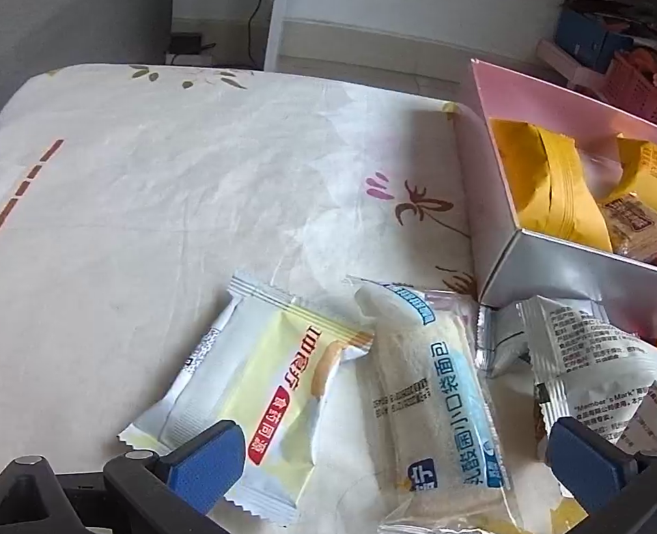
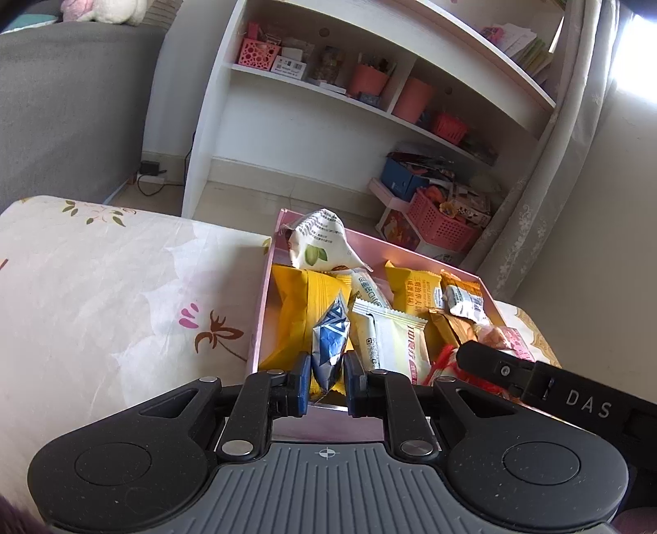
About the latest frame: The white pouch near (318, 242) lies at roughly twenty-five centimetres from the camera.
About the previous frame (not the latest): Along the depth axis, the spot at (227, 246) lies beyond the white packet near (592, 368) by seven centimetres.
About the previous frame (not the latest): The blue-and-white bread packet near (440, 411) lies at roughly sixteen centimetres from the camera.
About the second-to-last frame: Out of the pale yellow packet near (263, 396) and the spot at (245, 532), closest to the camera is the spot at (245, 532).
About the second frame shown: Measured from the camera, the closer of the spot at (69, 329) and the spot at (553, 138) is the spot at (69, 329).
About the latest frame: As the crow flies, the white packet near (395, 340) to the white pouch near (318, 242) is ten centimetres.
